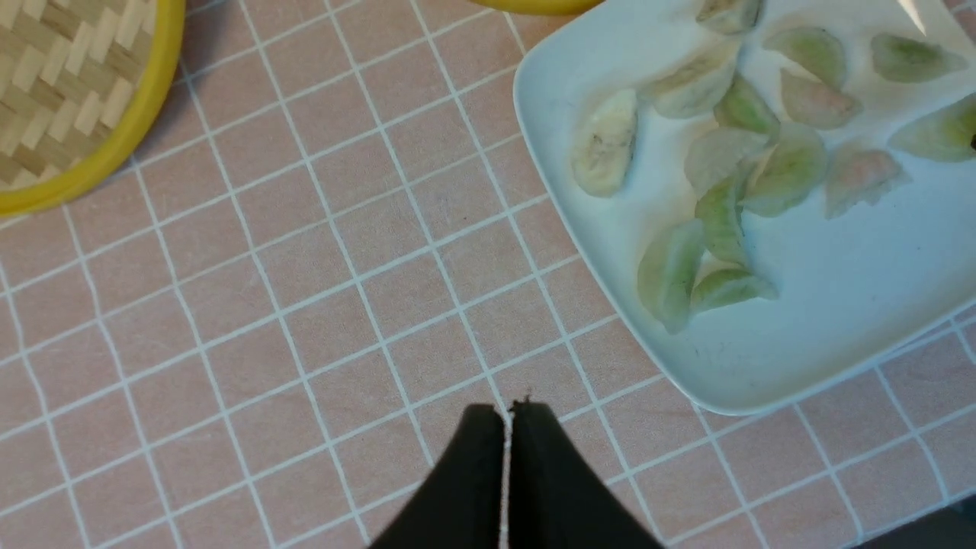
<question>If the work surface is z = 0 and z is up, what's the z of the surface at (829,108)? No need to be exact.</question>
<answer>2 cm</answer>
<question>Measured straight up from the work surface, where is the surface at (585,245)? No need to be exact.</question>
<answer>2 cm</answer>
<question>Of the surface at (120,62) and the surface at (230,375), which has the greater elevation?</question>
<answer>The surface at (120,62)</answer>
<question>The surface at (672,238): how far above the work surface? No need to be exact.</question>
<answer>2 cm</answer>
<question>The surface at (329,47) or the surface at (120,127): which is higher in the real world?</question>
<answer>The surface at (120,127)</answer>
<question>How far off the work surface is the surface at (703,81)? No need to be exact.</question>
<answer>3 cm</answer>
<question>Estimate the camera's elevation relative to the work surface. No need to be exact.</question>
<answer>38 cm</answer>
